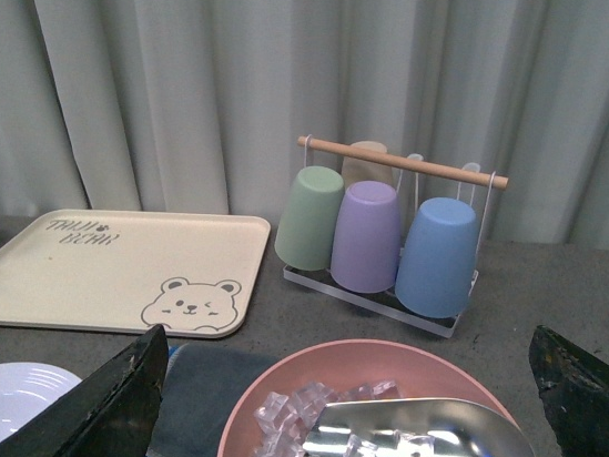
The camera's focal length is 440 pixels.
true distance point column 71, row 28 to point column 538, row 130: 0.65m
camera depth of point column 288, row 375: 0.34m
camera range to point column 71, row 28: 0.57m
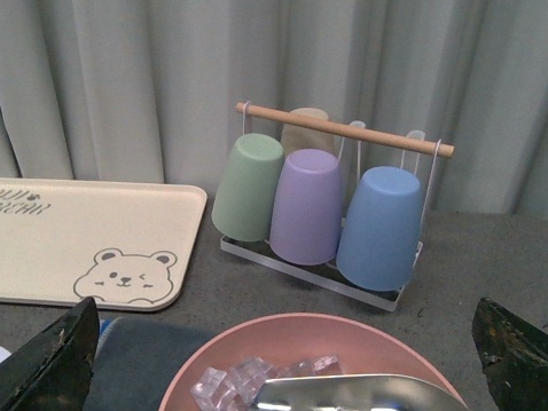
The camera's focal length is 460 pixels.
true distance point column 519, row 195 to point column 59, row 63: 0.72m
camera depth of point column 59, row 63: 0.63m
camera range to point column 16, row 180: 0.71m
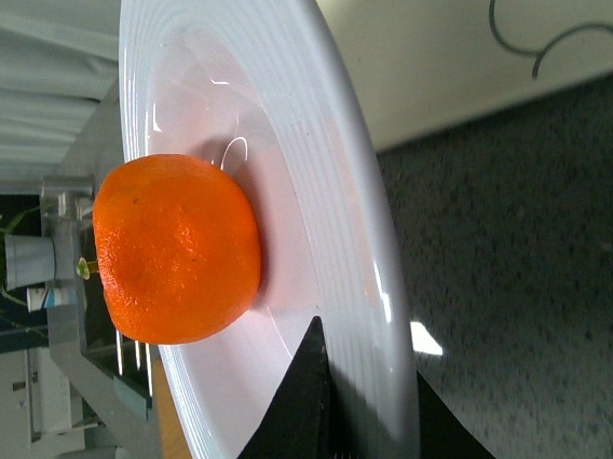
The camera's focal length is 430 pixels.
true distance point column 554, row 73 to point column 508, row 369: 0.13m
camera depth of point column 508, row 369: 0.19m
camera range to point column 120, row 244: 0.14m
